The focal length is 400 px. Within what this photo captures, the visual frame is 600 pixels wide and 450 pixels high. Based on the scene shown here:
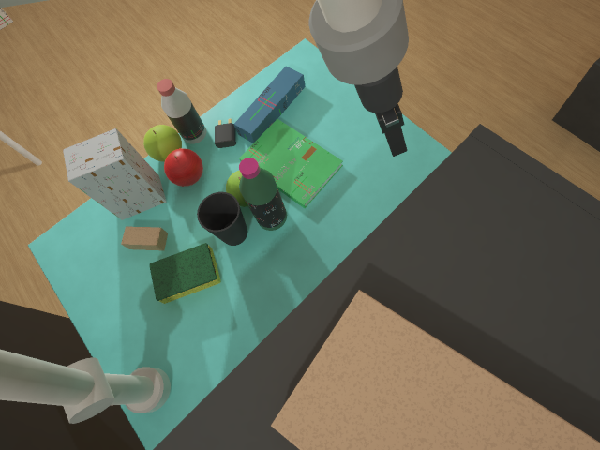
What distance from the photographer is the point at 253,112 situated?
0.834 meters

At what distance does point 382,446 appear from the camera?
21.2 cm

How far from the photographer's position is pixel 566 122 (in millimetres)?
1577

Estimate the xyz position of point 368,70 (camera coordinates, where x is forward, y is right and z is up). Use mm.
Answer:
(301, 52, 116)

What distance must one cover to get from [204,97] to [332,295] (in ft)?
5.965

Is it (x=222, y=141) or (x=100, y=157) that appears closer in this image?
(x=100, y=157)

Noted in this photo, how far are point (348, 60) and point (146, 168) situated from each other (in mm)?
592

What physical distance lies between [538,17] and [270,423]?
87.40 inches

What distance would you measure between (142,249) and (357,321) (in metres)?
0.648

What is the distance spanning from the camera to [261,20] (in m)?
2.047

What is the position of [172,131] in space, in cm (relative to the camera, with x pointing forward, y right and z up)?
(81.9, -26.0, 19.1)

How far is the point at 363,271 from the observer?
0.275 meters

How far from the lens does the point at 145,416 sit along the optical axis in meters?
0.670

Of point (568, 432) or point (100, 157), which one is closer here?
point (568, 432)

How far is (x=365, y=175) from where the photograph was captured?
790 millimetres

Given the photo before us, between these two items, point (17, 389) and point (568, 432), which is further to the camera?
point (17, 389)

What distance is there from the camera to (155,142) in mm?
801
